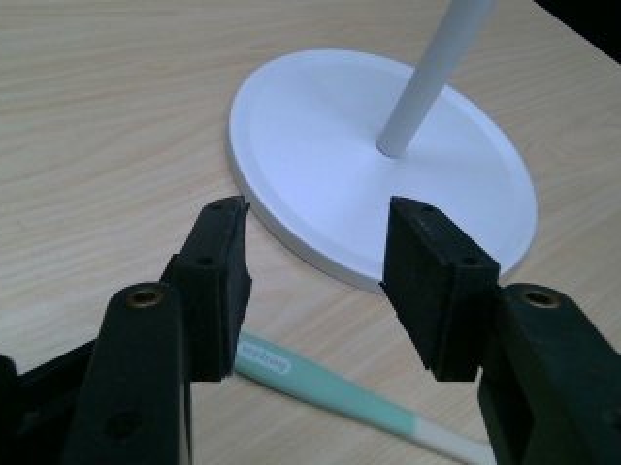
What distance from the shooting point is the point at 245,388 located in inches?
7.04

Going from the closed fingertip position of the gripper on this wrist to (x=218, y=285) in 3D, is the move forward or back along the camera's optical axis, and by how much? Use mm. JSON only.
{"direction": "back", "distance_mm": 36}

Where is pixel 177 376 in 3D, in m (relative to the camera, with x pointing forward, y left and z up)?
(0.056, 0.018, -0.020)

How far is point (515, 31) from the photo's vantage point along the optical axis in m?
0.469

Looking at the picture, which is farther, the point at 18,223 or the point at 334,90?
the point at 334,90

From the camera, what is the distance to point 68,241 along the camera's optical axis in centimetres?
19.4

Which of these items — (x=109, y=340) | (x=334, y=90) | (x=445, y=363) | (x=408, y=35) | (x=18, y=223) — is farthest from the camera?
(x=408, y=35)

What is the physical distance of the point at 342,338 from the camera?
20.4 centimetres

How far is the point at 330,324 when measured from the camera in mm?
207

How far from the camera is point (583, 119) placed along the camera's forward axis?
394 mm

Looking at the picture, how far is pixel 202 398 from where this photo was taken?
17.2cm

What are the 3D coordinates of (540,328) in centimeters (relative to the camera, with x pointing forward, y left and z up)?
(6.8, -3.6, -1.5)

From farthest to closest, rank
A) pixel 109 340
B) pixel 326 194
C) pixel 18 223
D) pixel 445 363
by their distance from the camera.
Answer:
pixel 326 194
pixel 18 223
pixel 445 363
pixel 109 340

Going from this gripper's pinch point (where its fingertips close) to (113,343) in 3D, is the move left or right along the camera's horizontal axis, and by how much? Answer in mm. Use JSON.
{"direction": "left", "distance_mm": 33}

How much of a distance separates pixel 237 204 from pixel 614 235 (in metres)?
0.308

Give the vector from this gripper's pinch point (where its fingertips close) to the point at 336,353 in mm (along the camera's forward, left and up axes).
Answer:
(86, -8, -50)

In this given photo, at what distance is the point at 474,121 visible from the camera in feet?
1.064

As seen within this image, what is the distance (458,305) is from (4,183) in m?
0.221

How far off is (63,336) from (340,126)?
0.652 feet

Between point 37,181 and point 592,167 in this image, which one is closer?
point 37,181

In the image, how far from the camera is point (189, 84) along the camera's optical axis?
0.918ft

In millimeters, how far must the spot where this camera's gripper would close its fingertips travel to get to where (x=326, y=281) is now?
108

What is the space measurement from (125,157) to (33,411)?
0.193 metres

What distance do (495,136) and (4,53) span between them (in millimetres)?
336

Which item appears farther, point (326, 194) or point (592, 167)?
point (592, 167)

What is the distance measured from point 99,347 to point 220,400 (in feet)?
0.409

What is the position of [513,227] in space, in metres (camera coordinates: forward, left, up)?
(0.267, -0.126, 0.003)
